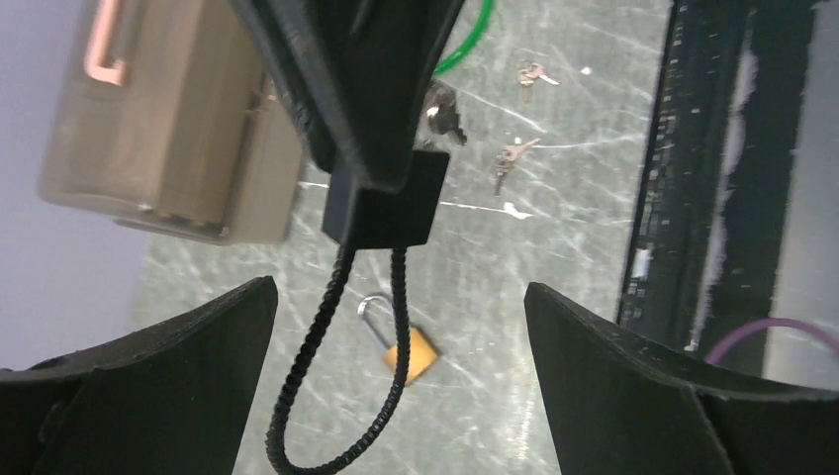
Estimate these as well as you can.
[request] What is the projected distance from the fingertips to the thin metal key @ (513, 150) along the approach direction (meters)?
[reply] 0.315 m.
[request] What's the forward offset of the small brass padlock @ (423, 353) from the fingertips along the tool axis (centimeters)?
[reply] Around 12.6 cm forward.
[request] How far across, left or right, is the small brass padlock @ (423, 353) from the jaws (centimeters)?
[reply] Probably 1.1 cm right.
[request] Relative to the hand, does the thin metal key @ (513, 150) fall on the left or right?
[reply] Right!
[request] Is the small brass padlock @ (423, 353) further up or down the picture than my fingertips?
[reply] In the picture, the small brass padlock @ (423, 353) appears further down.
